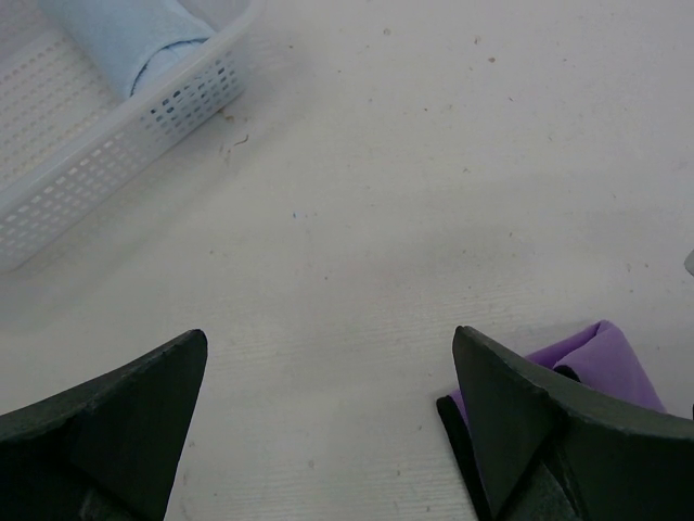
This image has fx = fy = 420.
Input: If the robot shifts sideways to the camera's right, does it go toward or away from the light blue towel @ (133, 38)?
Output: away from
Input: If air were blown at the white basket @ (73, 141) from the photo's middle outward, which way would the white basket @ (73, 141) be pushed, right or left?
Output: left
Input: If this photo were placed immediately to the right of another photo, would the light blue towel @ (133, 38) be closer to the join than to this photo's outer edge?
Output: yes
